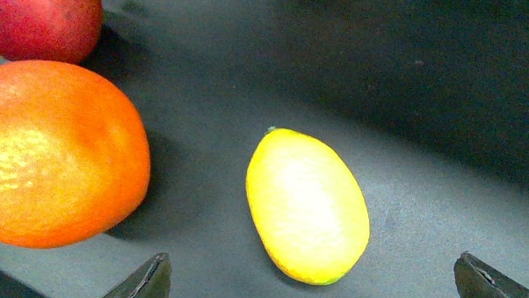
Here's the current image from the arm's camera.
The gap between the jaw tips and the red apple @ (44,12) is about 9 in.
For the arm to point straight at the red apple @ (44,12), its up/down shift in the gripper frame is 2 in up.
